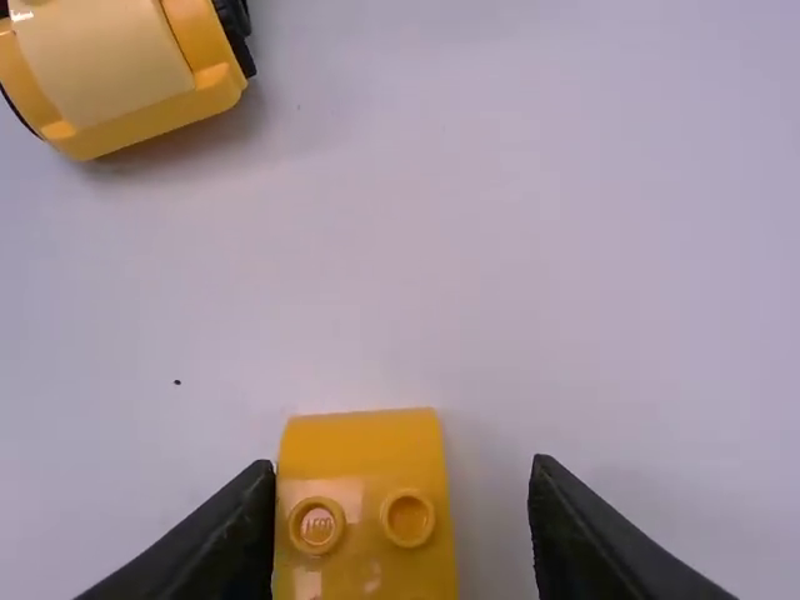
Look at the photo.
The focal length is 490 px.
What move in the plane at right angles to the fingers makes the tool tip face the yellow block at column 363, row 456 head-on?
Left by 0.3 inches / up by 0.3 inches
